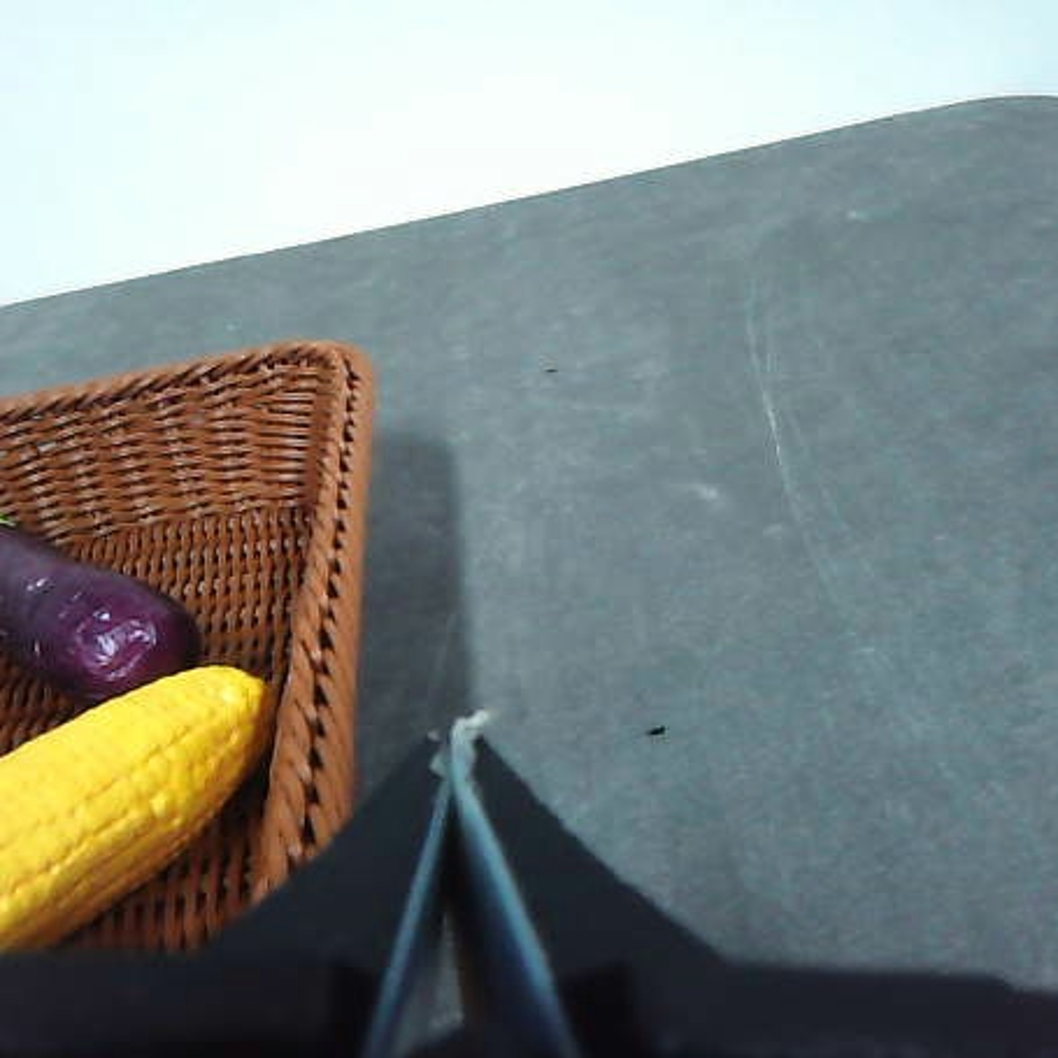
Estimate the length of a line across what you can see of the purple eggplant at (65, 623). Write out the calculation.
Actual size ≈ 3.4 cm
Edges: (41, 674), (93, 565)
Apparent size = sqrt((93 - 41)^2 + (674 - 565)^2) = 121 px
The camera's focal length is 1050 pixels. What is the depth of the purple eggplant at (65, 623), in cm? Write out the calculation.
Depth = focal length * actual size / apparent size = 1050 * 3.4 / 121 = 29.5 cm
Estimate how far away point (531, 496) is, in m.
0.402
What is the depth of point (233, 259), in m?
0.720
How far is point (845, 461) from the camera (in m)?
0.383
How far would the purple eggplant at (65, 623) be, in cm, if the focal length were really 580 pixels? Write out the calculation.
Depth = focal length * actual size / apparent size = 580 * 3.4 / 121 = 16.3 cm
